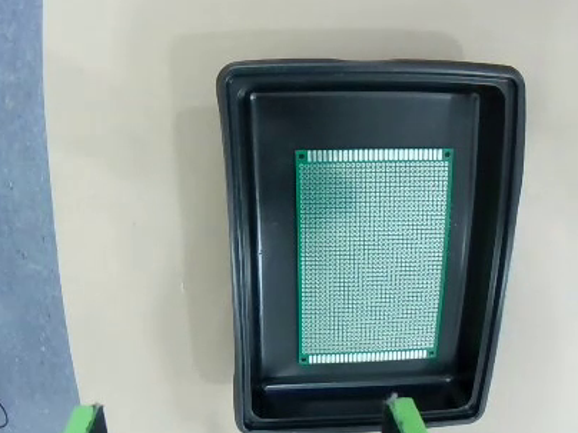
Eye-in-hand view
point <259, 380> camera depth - 274 millimeters.
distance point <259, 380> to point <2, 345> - 1260 millimeters.
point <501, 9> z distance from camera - 231 millimeters.
